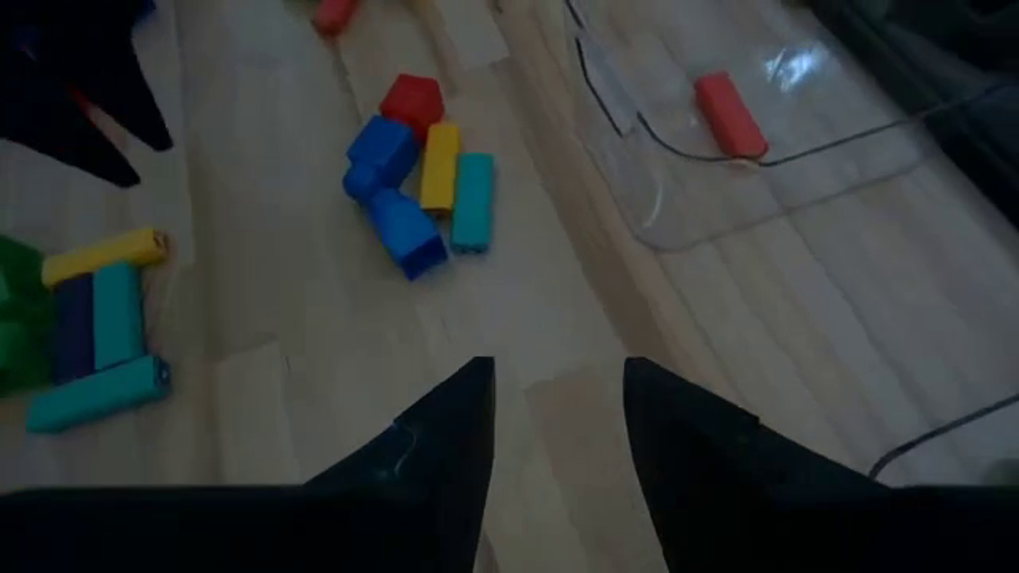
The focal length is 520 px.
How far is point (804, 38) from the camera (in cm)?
41.8
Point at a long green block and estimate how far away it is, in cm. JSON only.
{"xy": [129, 384], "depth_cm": 31.0}
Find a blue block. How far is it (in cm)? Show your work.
Location: (384, 152)
Edge pixels: (353, 196), (403, 126)
Size in pixels = √((403 - 353)² + (196 - 126)²) = 86 px
Actual size ≈ 6.1 cm
Distance from the camera = focal length · actual size / size in pixels = 520 · 6.1 / 86 = 36.9 cm
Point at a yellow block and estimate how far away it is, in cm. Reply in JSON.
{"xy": [139, 245], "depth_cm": 35.3}
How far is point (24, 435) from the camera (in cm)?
31.5
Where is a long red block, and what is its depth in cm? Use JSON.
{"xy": [741, 140], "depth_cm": 35.7}
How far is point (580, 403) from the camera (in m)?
0.304
